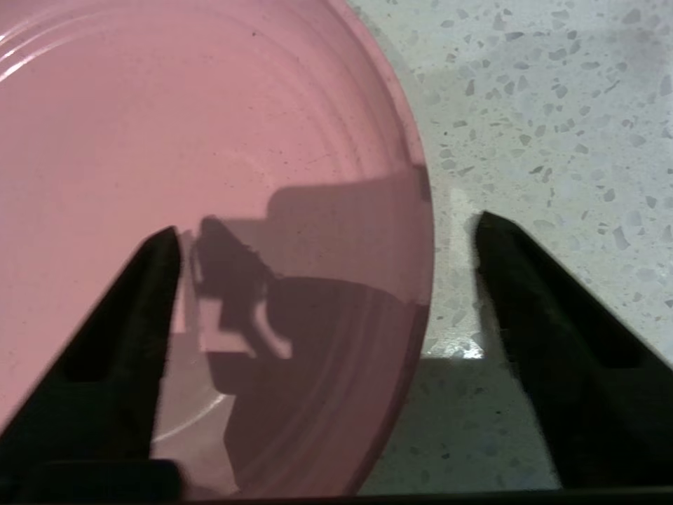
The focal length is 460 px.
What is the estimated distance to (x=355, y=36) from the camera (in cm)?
12.8

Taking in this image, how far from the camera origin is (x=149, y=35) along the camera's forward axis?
0.151 metres

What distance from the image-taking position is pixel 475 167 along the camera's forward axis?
137 mm

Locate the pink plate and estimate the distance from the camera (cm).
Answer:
[80, 176], 14.9 cm

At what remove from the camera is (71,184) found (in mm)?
149

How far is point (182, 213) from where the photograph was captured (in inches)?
5.67

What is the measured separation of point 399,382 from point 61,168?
0.131m

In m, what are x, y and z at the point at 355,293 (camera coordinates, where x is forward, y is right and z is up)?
(0.133, 0.005, -0.012)

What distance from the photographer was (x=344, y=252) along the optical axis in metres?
0.136

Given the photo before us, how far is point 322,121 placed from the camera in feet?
0.458

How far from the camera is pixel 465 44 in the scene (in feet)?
0.466

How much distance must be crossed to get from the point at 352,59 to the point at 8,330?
14.1 centimetres

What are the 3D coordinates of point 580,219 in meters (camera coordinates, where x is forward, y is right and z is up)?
(0.131, 0.066, 0.009)

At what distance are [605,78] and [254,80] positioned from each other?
0.102 meters

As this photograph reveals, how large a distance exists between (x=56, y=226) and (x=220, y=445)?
9.1 cm
